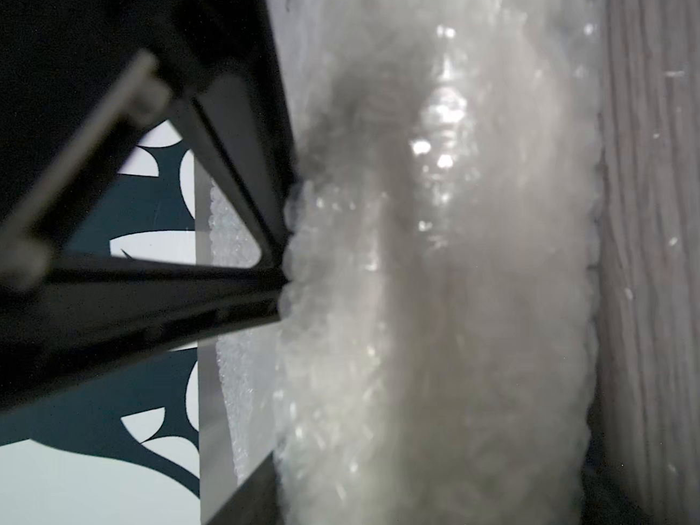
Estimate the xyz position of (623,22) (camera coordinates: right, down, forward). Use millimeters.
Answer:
(58, -48, 66)

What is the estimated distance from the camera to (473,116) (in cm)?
6.1

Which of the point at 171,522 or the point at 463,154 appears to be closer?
the point at 463,154

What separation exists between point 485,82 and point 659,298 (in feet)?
0.18

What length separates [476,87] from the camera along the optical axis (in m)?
0.06

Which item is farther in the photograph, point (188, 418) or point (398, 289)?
point (188, 418)

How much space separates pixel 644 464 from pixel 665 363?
2.2 centimetres

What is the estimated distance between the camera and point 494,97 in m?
0.06

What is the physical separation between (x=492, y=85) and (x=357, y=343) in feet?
0.17

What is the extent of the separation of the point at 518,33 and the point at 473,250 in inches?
1.53

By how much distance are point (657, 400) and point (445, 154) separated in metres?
0.07

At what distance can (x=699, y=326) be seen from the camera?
59 mm

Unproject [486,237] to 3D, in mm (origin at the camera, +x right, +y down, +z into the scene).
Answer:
(26, -4, 63)

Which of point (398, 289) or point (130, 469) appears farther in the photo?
point (130, 469)

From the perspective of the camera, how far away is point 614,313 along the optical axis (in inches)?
2.82

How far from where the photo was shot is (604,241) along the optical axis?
0.236 feet

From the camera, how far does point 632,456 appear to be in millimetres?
70

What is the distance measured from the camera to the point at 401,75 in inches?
2.53

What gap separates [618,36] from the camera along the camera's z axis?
0.07 meters

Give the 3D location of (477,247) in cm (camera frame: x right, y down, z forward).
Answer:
(2.4, -0.3, 6.3)
